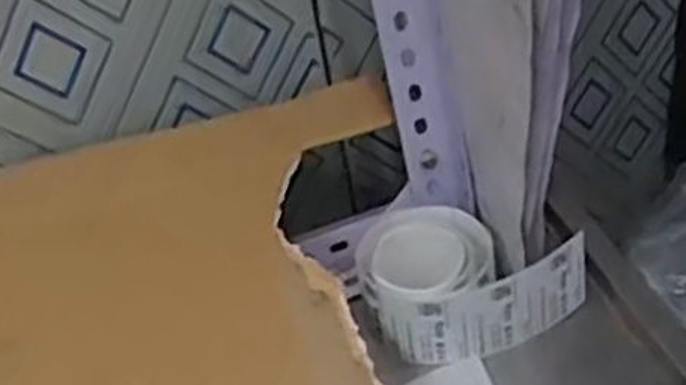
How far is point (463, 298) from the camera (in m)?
0.59
